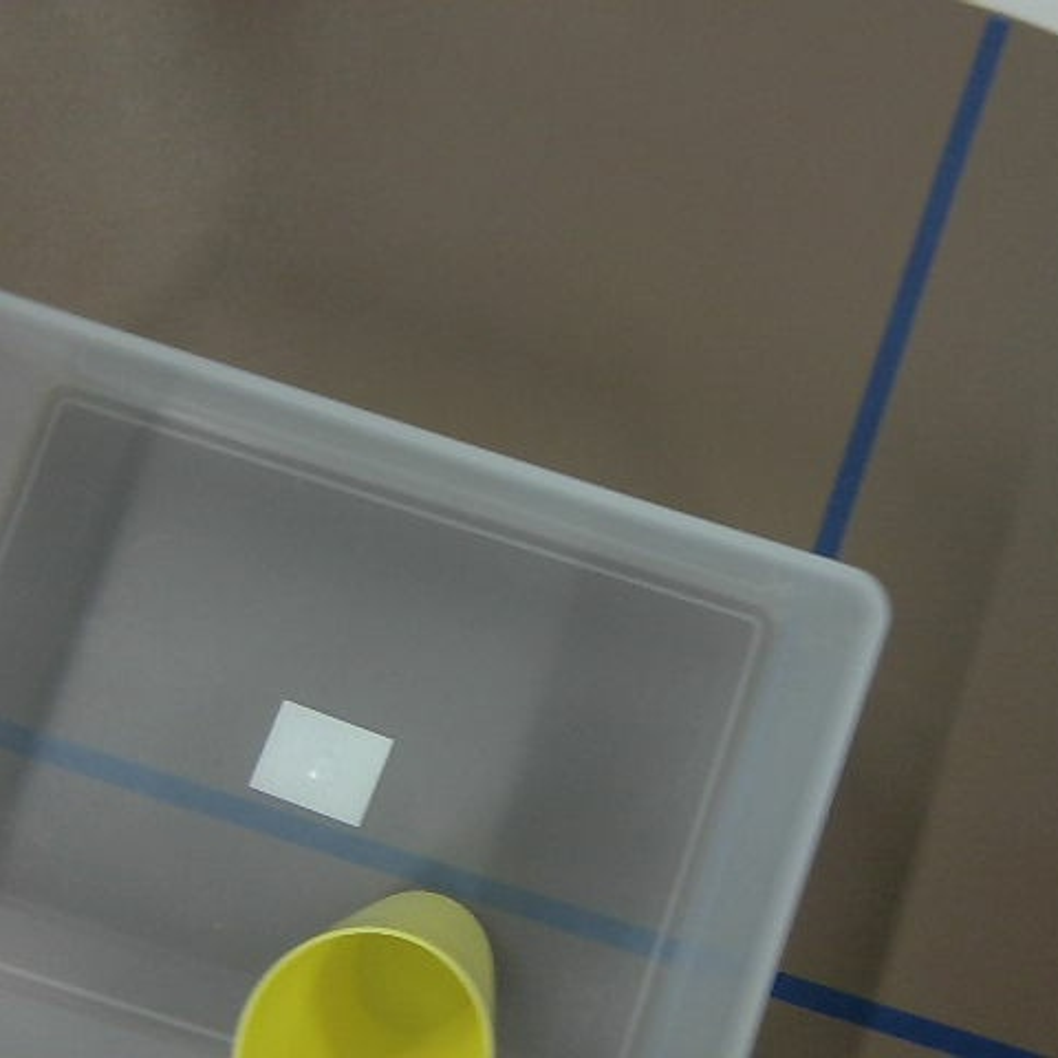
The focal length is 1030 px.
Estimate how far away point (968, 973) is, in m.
0.393
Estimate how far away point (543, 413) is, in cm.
40.5
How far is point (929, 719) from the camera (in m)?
0.401
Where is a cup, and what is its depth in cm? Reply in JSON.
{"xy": [400, 979], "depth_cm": 37.9}
